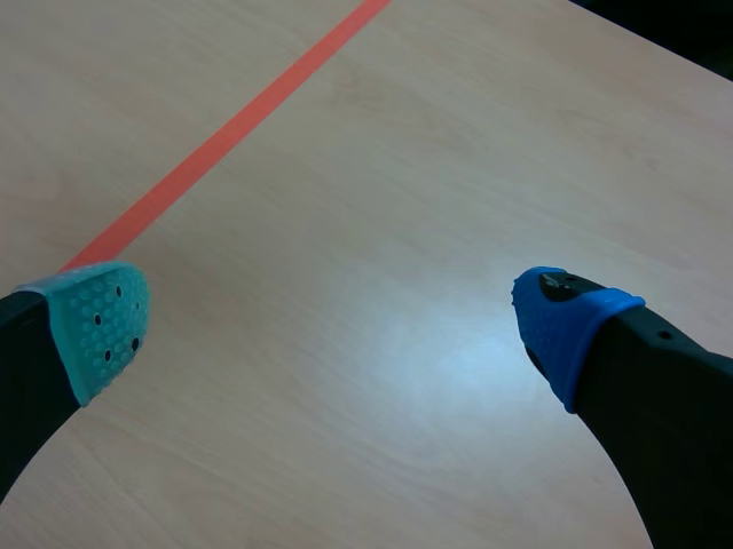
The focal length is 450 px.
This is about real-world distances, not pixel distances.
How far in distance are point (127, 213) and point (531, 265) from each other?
300 mm

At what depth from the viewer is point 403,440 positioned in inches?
10.86

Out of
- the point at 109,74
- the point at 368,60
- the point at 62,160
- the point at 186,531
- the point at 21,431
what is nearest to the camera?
the point at 21,431

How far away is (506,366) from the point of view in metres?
0.307

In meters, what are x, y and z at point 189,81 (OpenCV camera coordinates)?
(-0.156, -0.161, 0.376)

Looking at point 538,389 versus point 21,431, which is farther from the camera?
point 538,389

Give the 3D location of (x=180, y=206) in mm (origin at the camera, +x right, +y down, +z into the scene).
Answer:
(-140, -48, 323)

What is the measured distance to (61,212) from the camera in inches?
12.11

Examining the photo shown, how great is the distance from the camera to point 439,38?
1.469ft

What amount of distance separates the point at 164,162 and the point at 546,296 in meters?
0.322

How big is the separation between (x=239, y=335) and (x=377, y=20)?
0.346 metres

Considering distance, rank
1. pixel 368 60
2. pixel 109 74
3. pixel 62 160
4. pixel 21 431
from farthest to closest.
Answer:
pixel 368 60
pixel 109 74
pixel 62 160
pixel 21 431

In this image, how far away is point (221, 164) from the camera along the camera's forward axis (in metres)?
0.345

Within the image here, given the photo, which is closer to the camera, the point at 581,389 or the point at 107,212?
the point at 581,389

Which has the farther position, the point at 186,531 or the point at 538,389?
the point at 538,389

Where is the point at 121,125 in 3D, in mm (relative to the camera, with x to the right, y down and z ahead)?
(-197, -115, 346)

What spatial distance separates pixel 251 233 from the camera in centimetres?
32.2

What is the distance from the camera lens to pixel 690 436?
67mm

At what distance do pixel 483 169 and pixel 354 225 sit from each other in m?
0.127

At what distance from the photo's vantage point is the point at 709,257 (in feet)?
1.234

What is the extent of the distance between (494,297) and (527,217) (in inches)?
3.25

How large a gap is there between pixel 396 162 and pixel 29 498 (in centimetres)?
32.1

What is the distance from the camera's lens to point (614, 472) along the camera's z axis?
0.939 feet
